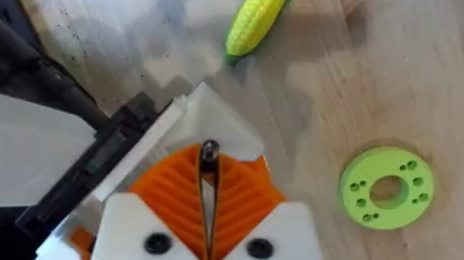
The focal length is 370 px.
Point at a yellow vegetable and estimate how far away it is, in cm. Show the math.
Position in the image: (258, 17)
Endpoints: (239, 8), (270, 28)
Span in the image = sqrt((270 - 239)^2 + (28 - 8)^2) = 37 px
Physical span: about 3.3 cm
Depth = focal length * physical span / span in the image = 370 * 3.3 / 37 = 33.0 cm
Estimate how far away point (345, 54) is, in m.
0.355
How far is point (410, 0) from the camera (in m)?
0.336
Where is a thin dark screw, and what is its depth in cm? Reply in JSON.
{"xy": [208, 154], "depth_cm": 18.4}
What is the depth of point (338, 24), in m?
0.348
